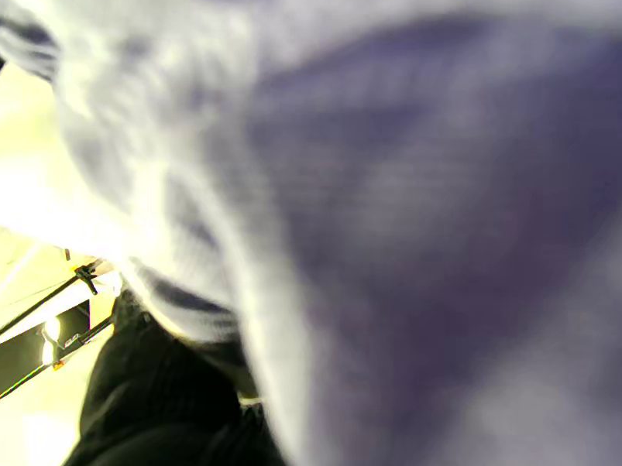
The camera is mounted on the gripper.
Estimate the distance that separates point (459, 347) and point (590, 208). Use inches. 0.8 inches
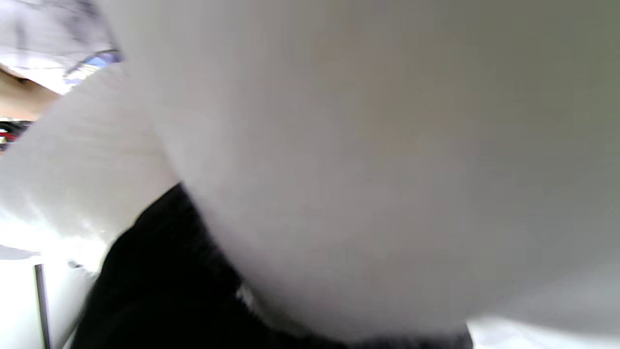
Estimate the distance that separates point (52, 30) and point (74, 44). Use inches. 1.0 inches
